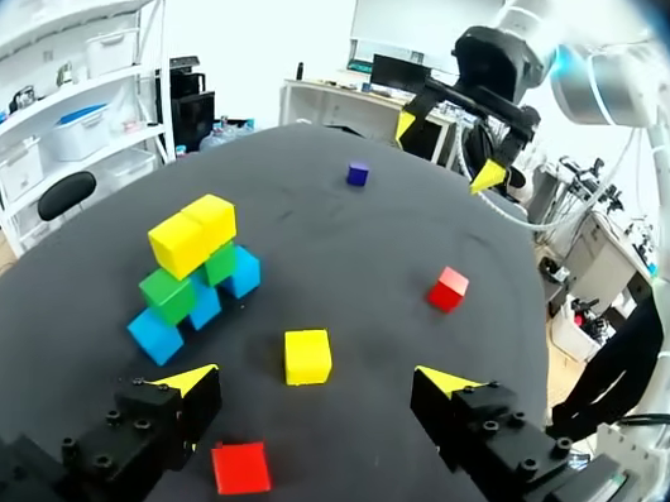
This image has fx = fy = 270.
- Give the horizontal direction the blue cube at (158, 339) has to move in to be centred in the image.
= right
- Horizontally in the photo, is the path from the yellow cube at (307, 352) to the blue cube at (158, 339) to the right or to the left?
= left
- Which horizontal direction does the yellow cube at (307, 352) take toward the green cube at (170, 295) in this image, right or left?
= left
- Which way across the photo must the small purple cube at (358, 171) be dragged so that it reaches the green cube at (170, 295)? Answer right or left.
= left
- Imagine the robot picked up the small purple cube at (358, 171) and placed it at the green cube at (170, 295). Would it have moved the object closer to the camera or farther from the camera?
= closer
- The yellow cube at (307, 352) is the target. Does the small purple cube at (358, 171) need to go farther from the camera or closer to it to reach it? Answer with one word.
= closer
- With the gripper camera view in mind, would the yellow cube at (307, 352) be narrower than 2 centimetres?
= nope
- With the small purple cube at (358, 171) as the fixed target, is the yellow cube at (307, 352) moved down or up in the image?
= up
